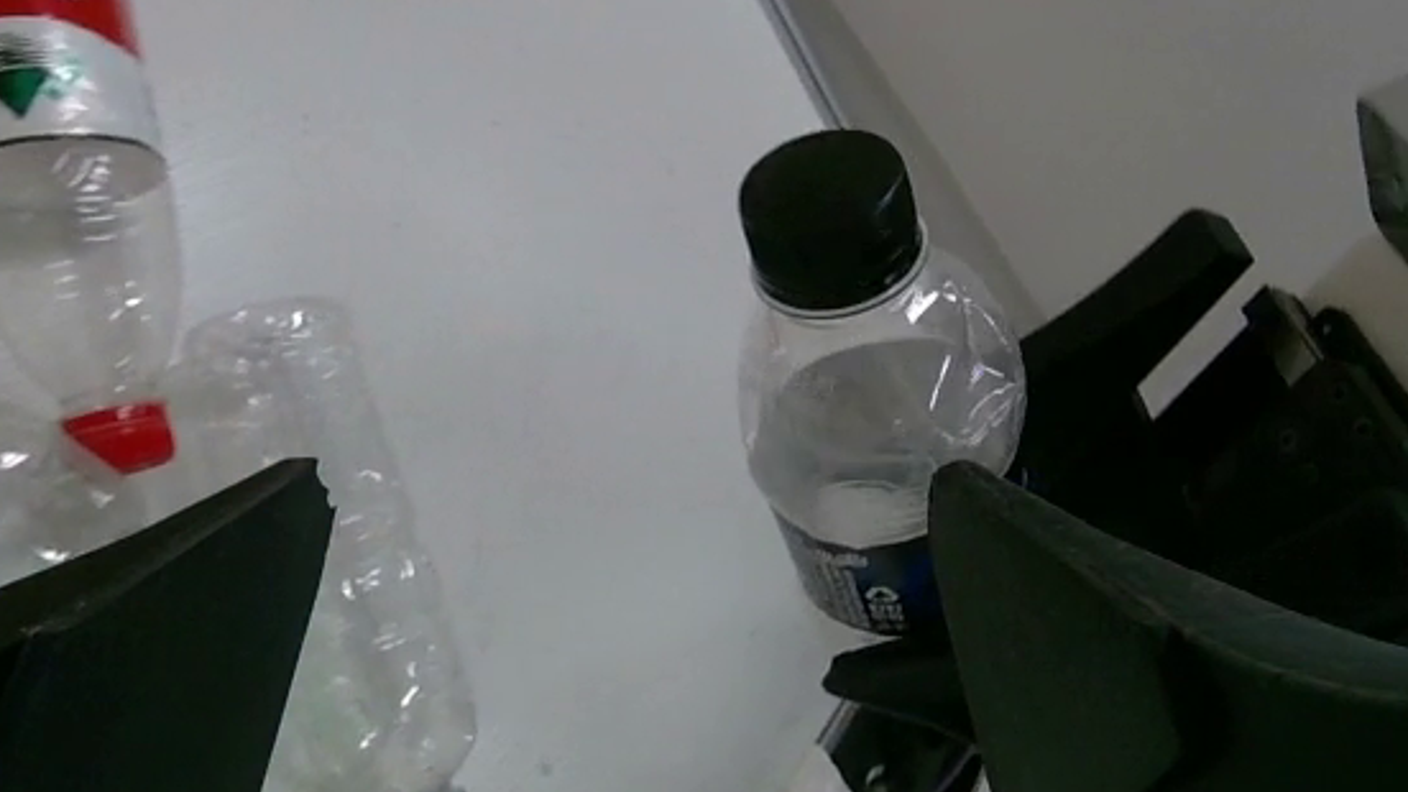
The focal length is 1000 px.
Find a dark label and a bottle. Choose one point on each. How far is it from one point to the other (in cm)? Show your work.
Dark label: at (870, 586), depth ≈ 20.4 cm
Bottle: at (880, 353), depth ≈ 17.8 cm
Offset in the image plane ≈ 4.7 cm
Depth offset = 20.4 - 17.8 = 2.6 cm
Distance = √(offset in the image plane² + depth offset²) = √(4.7² + 2.6²) = 5.4 cm
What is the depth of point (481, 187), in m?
0.49
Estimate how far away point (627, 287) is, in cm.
53.9
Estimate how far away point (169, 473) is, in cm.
35.4
